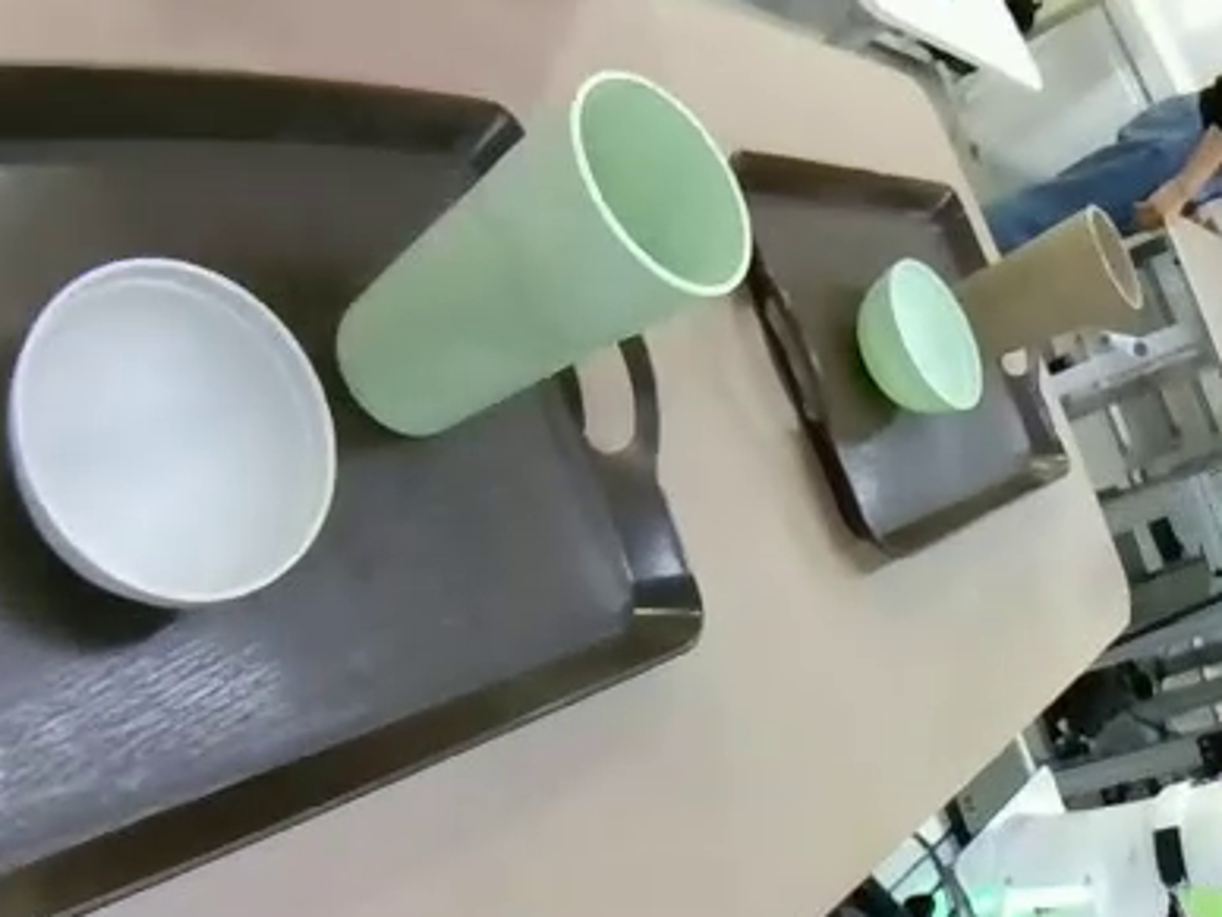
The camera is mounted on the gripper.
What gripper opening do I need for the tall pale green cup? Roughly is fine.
3 inches
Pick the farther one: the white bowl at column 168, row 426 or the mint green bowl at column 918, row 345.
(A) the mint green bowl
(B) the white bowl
A
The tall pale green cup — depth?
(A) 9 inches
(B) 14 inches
B
